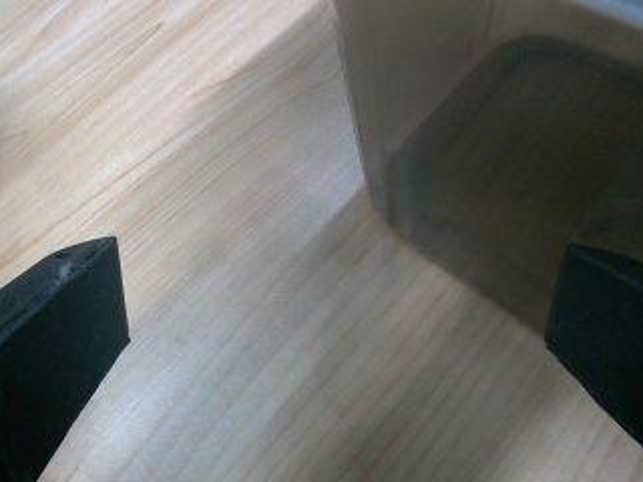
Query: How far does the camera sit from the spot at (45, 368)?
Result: 6.1 cm.
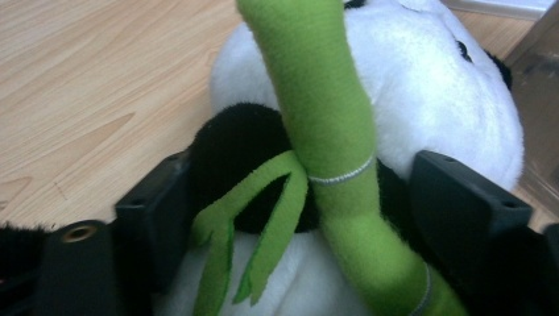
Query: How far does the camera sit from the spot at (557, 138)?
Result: 20.2 cm.
